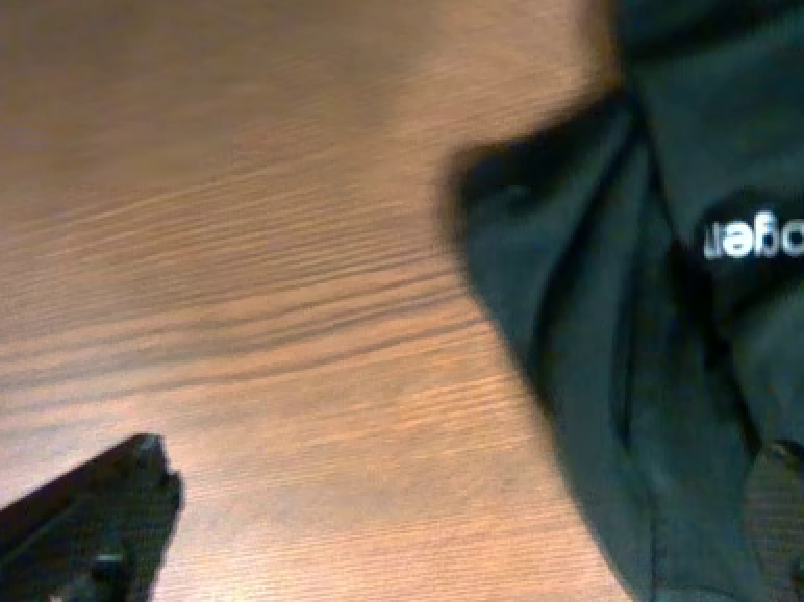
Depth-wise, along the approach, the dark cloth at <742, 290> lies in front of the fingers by 0.095 m.
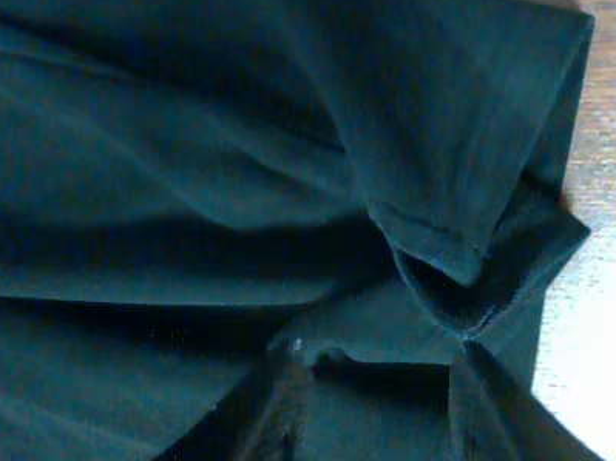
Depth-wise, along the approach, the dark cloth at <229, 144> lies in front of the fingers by 0.088 m.
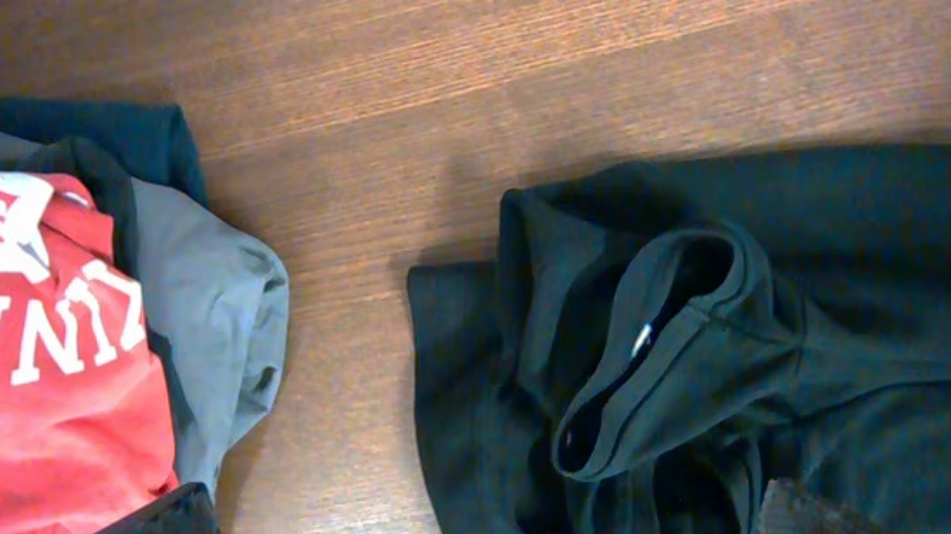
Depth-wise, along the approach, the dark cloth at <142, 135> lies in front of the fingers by 0.238 m.
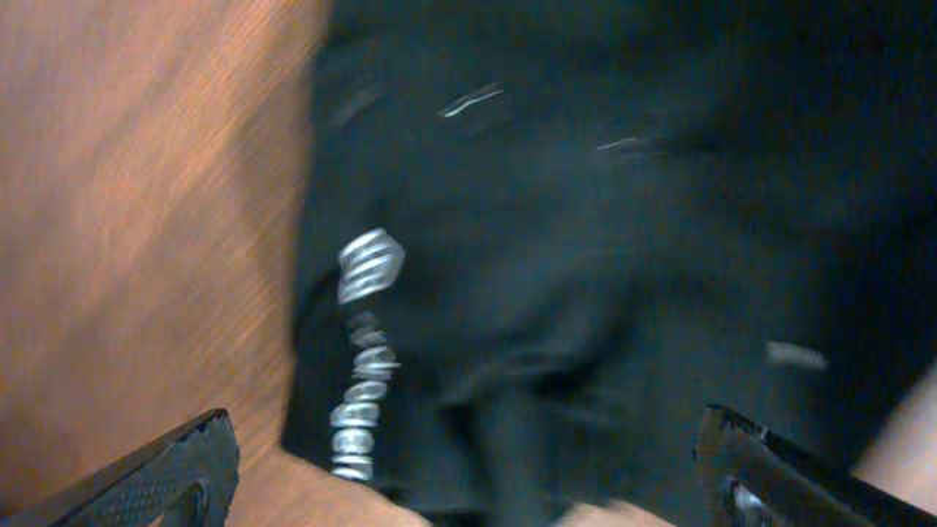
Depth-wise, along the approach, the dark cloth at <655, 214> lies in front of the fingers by 0.106 m.
